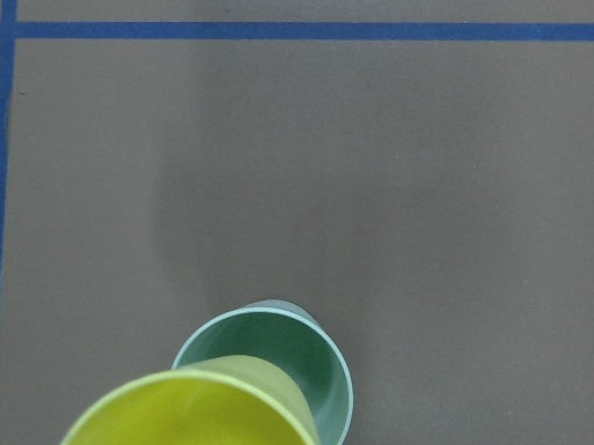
Query: Which is further off, the spot at [236, 379] or the spot at [200, 407]?
(a) the spot at [200, 407]
(b) the spot at [236, 379]
Result: a
Query: In terms of distance from the camera, does the spot at [27, 231] exceed the spot at [163, 432]?
(a) Yes
(b) No
Result: a
Query: distance camera the spot at [184, 0]
(a) 0.064 m
(b) 0.306 m
(c) 0.140 m
(d) 0.672 m
Result: b
